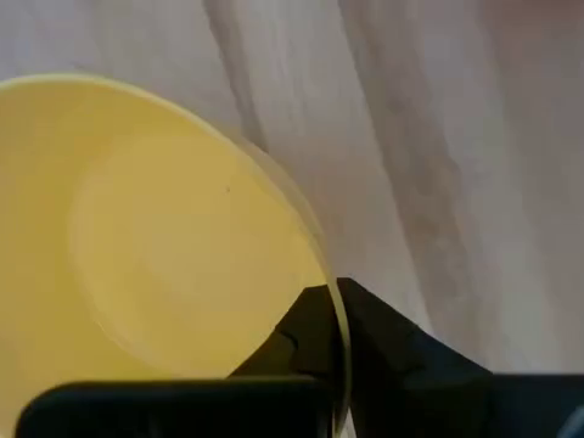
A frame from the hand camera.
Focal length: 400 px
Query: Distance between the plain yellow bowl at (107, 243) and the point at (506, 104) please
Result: ~14.7 cm
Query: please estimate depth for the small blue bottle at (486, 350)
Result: not visible
